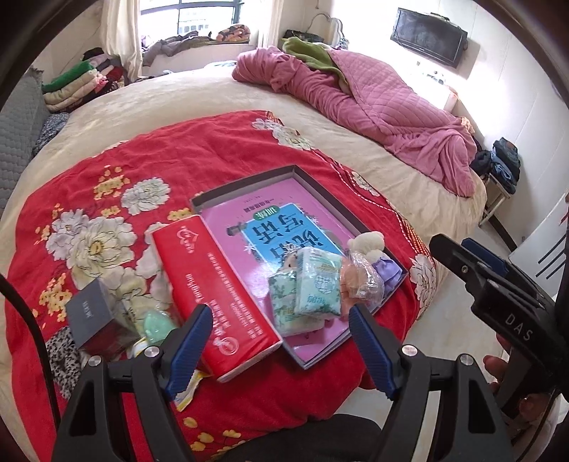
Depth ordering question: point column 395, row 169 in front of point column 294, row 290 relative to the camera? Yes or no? No
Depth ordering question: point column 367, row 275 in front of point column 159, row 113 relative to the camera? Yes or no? Yes
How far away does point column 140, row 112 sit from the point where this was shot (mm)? 617
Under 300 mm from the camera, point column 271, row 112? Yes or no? No
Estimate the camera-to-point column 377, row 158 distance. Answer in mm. 565
